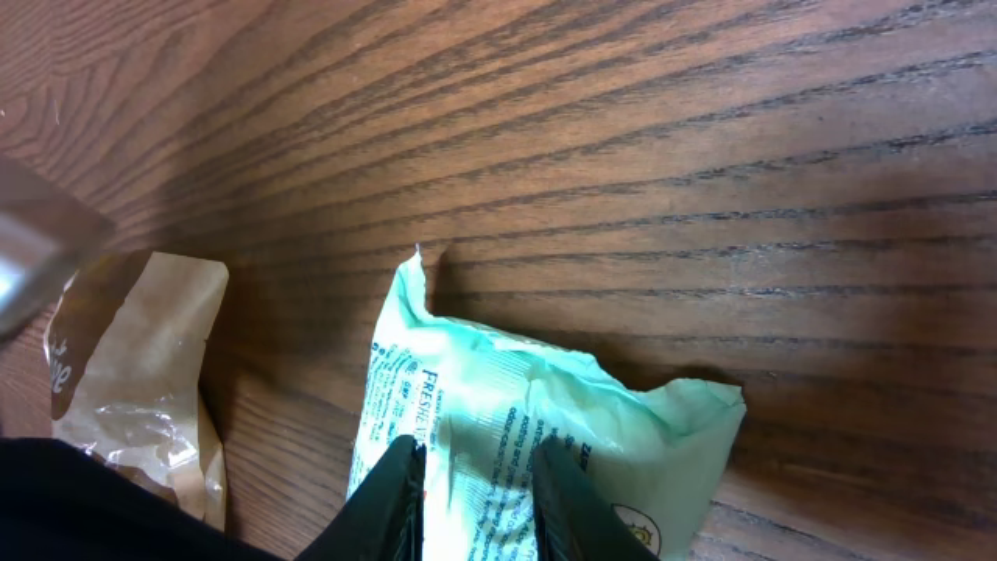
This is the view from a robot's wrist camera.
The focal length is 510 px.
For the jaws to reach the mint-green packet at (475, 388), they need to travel 0.4 cm to the left, 0.7 cm up and 1.3 cm forward.
